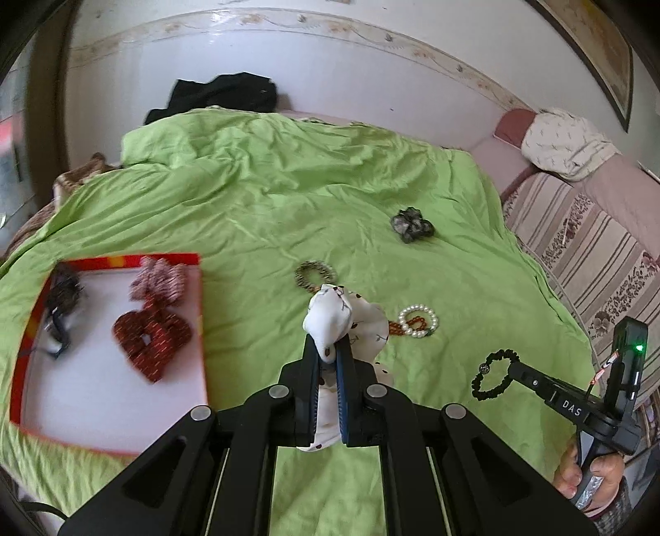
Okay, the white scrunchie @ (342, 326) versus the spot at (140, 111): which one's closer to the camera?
The white scrunchie @ (342, 326)
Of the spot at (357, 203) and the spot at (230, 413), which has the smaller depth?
The spot at (230, 413)
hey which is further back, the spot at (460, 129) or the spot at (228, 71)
The spot at (460, 129)
